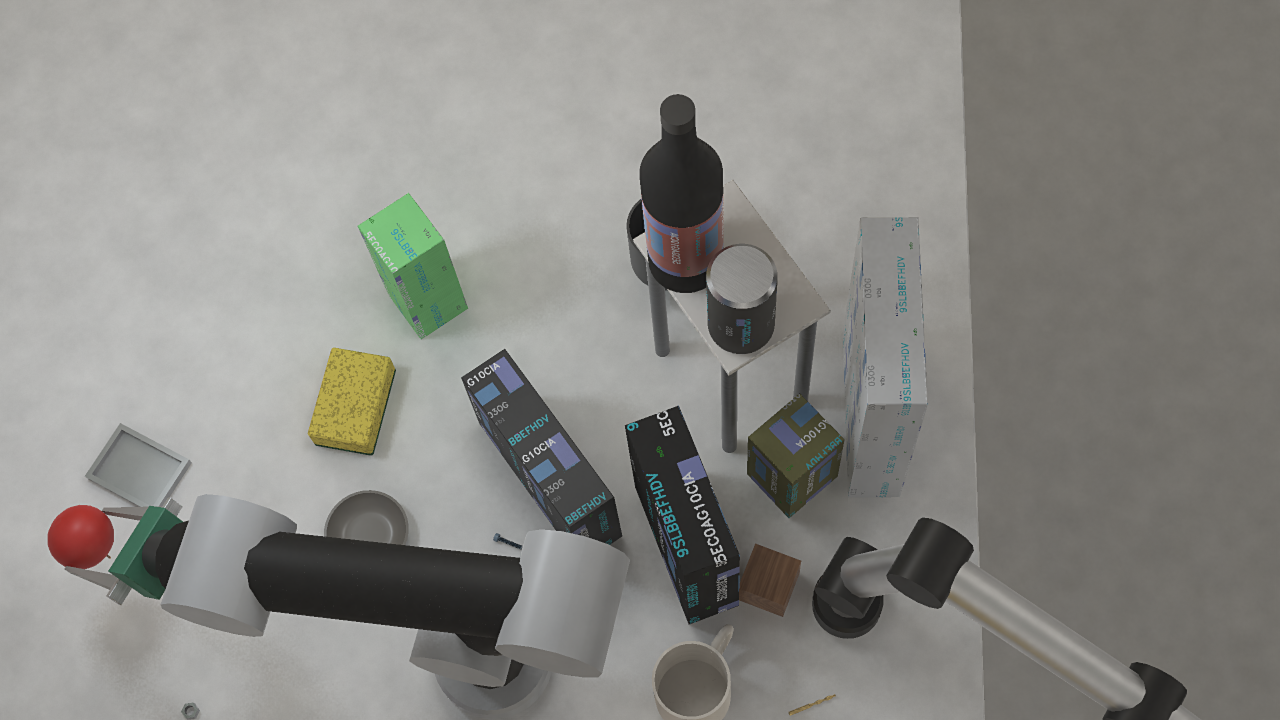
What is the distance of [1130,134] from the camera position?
3.01 metres

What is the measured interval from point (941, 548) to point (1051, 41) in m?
1.70

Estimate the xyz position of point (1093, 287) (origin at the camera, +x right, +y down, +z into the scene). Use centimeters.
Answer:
(74.3, -11.9, 291.0)

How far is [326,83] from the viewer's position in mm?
2204

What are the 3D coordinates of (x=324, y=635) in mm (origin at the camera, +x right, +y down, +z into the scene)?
(-346, 302, 1948)

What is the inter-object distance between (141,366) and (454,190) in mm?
422

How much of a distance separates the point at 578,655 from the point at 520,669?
14.85 inches

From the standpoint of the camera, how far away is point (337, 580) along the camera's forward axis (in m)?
1.58

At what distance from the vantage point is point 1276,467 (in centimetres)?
278.4

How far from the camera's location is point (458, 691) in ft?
6.18

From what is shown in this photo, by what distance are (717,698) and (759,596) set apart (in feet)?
0.39

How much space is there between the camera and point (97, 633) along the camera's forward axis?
1961 mm

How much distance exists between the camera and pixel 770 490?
195.2 cm

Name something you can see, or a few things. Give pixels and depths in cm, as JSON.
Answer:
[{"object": "box", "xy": [684, 514], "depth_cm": 175.8}, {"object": "cube", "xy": [769, 580], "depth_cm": 189.3}]

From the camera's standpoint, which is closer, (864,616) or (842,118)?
(864,616)

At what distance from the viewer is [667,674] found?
1.91m

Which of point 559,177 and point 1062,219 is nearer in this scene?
point 559,177

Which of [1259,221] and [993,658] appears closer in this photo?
[993,658]
